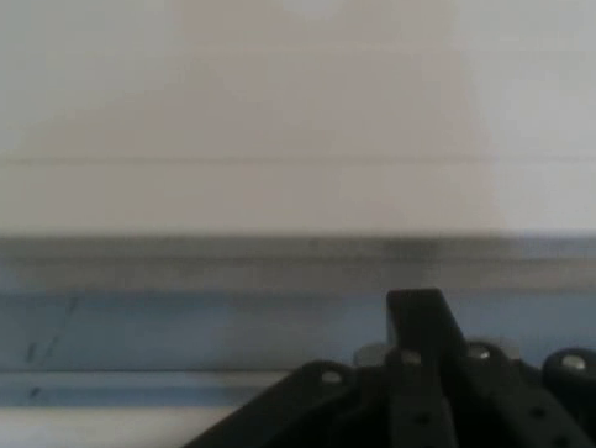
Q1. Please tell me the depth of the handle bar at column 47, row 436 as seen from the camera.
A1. It's 7.4 in away.

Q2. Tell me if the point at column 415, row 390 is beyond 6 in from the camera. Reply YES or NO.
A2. NO

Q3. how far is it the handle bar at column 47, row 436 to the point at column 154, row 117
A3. I get 3.4 in.

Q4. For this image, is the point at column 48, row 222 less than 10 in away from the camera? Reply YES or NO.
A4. YES

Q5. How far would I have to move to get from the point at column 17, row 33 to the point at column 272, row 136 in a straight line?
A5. About 3.1 in apart.

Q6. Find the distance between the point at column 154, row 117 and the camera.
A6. Maybe 7.9 in.

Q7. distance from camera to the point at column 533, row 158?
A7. About 7.9 in from the camera.

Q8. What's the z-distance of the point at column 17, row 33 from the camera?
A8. It's 8.2 in away.

